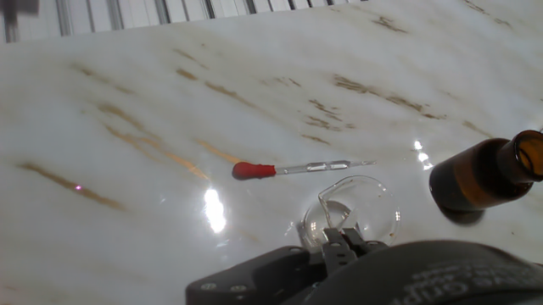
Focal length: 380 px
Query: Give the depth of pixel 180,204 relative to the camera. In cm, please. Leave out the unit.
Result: 32.7
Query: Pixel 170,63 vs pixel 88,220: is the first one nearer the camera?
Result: no
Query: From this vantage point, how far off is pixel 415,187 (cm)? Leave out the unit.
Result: 38.2
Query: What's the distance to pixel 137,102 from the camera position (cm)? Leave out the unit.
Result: 34.9
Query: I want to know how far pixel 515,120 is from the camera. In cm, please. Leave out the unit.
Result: 43.7
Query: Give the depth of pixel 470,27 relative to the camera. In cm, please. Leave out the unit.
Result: 46.8
